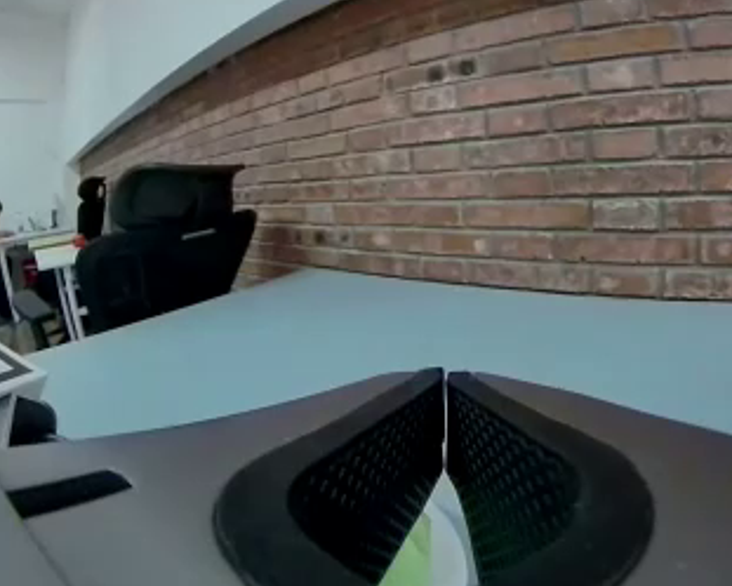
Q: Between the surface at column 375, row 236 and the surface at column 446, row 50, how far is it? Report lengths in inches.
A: That's roughly 17.0 inches.
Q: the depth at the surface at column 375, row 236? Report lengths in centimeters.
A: 80.7 centimeters.
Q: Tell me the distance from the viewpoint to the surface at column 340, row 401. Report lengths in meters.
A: Around 0.101 meters.
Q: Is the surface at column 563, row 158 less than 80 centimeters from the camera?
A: Yep.
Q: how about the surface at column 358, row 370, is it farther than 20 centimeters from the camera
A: Yep.
